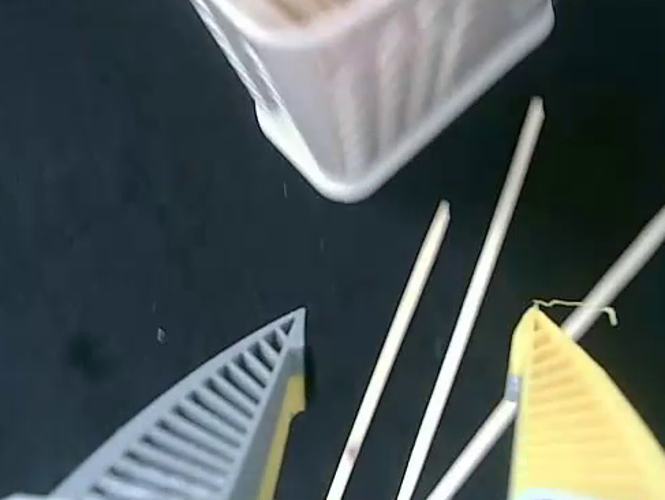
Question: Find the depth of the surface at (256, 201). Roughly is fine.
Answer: around 0.29 m

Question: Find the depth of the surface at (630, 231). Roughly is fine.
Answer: around 0.27 m

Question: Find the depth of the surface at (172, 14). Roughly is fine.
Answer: around 0.31 m

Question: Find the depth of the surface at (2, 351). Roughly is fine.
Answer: around 0.30 m

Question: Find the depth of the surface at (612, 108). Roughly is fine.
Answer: around 0.28 m

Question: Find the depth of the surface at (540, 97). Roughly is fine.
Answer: around 0.28 m

